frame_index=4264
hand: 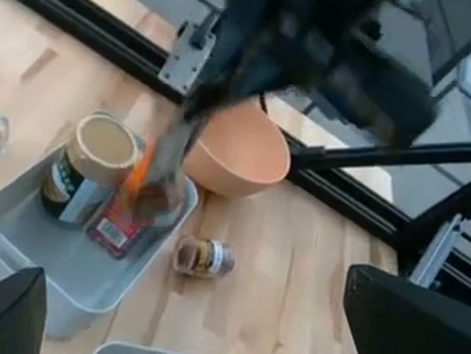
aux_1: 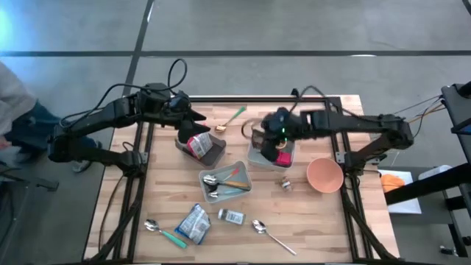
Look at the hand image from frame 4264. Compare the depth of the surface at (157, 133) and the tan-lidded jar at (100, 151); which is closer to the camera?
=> The tan-lidded jar at (100, 151) is closest.
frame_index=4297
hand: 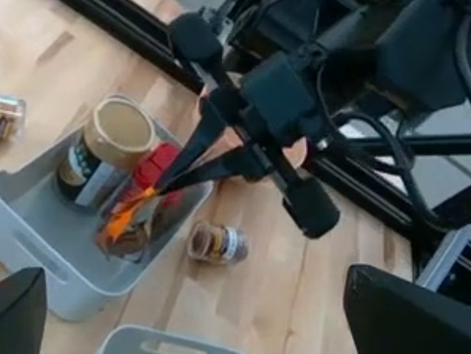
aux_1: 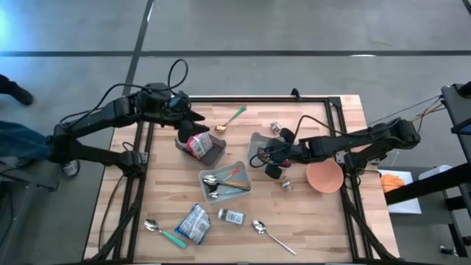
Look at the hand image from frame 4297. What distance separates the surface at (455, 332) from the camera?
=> Roughly 79 mm from the viewpoint.
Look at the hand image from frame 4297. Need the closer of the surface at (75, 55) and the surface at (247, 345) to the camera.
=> The surface at (247, 345) is closer.
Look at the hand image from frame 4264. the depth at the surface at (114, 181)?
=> Estimated at 439 mm.
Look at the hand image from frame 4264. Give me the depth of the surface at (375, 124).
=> 288 mm, roughly.
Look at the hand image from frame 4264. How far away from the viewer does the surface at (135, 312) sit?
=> Depth: 482 mm.
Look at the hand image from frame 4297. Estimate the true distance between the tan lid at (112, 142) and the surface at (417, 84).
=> Roughly 229 mm.
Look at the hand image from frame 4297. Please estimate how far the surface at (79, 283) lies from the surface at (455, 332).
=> Best guess: 331 mm.
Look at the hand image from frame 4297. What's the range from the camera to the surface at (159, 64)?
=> It's about 701 mm away.
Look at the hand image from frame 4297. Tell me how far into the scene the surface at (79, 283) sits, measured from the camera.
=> Somewhere near 370 mm.
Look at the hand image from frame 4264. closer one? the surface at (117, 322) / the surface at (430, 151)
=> The surface at (117, 322), by the look of it.
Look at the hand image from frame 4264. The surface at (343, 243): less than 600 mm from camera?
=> no
